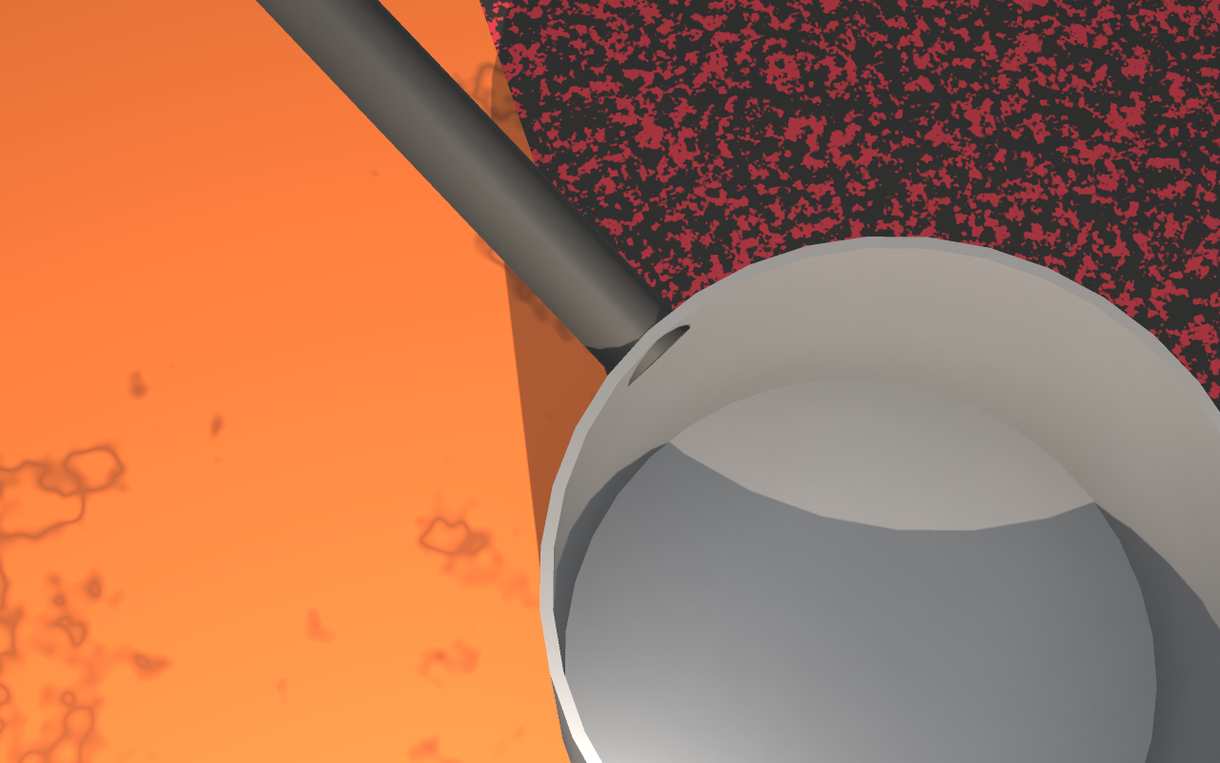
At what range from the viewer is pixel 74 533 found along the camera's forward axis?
0.586 meters

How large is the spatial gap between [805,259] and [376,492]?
148mm

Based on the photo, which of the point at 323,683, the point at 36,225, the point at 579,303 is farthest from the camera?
the point at 36,225

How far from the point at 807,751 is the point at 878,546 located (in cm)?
6.0

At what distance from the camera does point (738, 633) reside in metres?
0.576

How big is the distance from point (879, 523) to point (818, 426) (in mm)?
32

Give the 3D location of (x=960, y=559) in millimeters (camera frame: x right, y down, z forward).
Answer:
(95, 48, 584)

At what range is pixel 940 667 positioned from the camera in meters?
0.574

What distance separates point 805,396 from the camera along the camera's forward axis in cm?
59.8

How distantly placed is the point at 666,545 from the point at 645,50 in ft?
0.499

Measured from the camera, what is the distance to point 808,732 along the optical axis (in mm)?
568

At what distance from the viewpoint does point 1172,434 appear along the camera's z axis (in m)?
0.524

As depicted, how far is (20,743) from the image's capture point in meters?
0.568

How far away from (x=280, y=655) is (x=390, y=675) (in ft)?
0.099

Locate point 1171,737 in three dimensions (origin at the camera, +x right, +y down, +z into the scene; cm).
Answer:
(14.4, 9.1, 54.8)

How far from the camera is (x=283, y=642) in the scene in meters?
0.577

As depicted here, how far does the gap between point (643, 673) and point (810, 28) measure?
202 mm

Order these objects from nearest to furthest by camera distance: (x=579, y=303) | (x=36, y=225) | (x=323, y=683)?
(x=579, y=303) < (x=323, y=683) < (x=36, y=225)

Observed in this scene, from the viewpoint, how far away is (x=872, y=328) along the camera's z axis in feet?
1.848

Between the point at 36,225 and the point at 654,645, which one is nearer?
the point at 654,645

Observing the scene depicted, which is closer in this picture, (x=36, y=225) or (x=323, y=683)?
(x=323, y=683)

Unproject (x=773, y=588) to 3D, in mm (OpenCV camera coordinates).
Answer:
(44, 56, 580)
